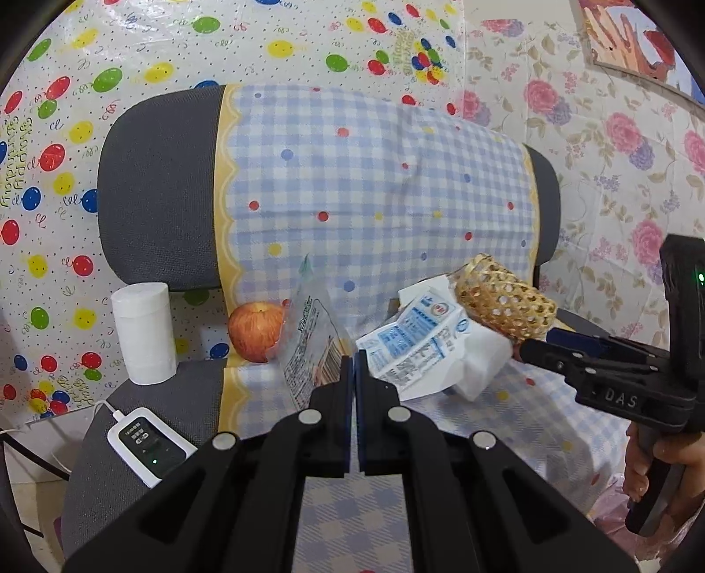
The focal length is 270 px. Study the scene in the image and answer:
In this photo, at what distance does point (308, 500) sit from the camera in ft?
0.53

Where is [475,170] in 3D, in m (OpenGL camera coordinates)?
(0.212, 0.217, -0.394)

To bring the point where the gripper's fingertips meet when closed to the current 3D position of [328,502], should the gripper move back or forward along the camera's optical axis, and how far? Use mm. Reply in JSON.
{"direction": "forward", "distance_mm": 30}

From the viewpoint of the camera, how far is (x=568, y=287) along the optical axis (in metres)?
0.56

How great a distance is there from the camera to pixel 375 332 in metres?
0.30

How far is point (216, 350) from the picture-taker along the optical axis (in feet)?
1.63

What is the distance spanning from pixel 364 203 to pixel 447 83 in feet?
2.04

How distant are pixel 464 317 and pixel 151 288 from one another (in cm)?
33.9

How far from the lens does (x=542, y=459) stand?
0.551 ft

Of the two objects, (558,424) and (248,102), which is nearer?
(558,424)

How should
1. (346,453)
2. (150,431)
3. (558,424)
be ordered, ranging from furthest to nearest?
(558,424)
(150,431)
(346,453)

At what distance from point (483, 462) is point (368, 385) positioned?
0.05m

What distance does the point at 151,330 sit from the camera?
0.23 m

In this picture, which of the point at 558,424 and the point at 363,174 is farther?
the point at 363,174

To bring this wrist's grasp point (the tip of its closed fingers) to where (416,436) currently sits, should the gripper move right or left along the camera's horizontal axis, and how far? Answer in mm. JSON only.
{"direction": "right", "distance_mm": 18}

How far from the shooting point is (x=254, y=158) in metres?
0.28

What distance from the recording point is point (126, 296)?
0.22m

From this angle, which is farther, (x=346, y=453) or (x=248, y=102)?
(x=248, y=102)

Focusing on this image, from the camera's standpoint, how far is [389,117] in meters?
0.32

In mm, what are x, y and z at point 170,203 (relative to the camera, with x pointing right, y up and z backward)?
(-214, 111, -254)

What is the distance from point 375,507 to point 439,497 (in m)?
0.16

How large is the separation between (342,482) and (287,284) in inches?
9.64

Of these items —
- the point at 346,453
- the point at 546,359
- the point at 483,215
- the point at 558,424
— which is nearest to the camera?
the point at 346,453

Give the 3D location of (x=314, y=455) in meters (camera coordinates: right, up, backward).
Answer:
(-0.010, -0.042, -0.064)

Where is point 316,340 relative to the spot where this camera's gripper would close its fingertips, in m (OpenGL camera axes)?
(-0.021, 0.009, -0.033)

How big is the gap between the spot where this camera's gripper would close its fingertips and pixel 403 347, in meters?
0.14

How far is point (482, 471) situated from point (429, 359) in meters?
0.20
